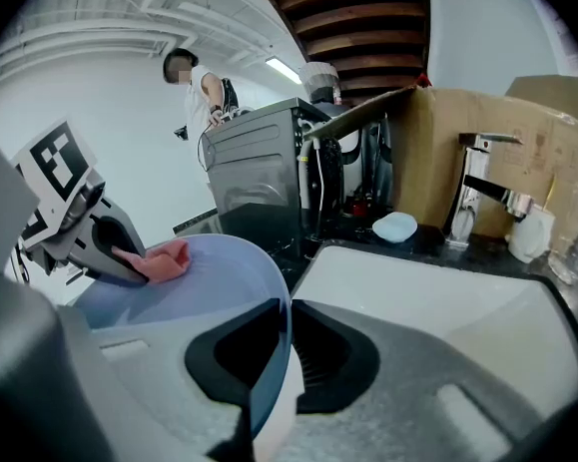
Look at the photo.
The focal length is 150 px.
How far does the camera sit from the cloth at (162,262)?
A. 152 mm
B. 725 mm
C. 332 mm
A
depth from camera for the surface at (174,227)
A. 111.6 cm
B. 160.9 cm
B
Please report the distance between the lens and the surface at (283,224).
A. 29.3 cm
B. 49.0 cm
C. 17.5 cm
A
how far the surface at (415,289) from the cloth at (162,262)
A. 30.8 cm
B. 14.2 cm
A
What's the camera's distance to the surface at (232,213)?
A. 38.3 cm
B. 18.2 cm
A
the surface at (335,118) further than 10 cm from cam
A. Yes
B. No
A
